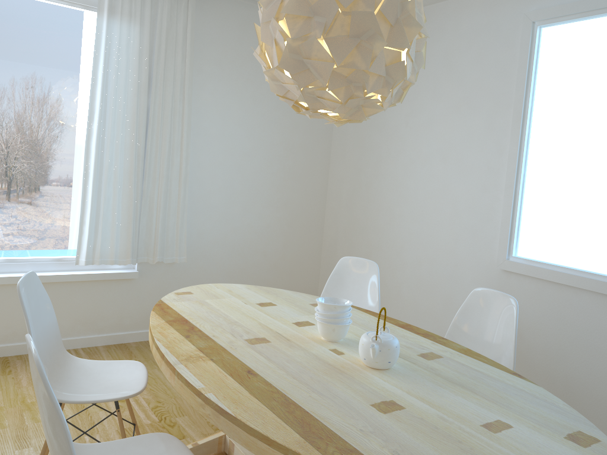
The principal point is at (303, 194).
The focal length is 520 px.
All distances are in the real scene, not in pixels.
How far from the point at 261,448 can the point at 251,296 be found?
1.39 metres

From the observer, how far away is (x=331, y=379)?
1.73 m

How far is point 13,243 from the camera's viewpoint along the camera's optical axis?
3524 millimetres

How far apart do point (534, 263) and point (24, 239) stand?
329 centimetres

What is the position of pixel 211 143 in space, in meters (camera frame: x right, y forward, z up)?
(-0.73, 4.16, 0.40)

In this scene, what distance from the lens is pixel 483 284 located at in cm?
340

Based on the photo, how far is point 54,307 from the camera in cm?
362

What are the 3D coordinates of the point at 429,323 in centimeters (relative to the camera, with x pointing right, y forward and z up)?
(90, 376, -93)

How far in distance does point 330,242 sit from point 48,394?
361 centimetres

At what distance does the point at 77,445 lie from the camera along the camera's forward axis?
1.65 meters

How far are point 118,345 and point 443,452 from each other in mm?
3073

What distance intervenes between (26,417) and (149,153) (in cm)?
184

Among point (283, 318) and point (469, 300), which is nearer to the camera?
point (283, 318)

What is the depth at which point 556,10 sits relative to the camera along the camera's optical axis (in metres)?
3.02

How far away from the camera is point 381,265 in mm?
4201

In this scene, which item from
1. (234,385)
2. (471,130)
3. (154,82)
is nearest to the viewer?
(234,385)

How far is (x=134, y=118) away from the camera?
12.1 ft

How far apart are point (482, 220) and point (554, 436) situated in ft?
6.82

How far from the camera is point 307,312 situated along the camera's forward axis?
2513 mm

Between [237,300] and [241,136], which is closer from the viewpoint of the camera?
[237,300]

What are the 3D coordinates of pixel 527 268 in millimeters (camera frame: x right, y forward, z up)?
(1323, 3102, -436)

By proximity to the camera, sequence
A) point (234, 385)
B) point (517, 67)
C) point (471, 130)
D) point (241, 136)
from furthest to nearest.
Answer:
point (241, 136), point (471, 130), point (517, 67), point (234, 385)
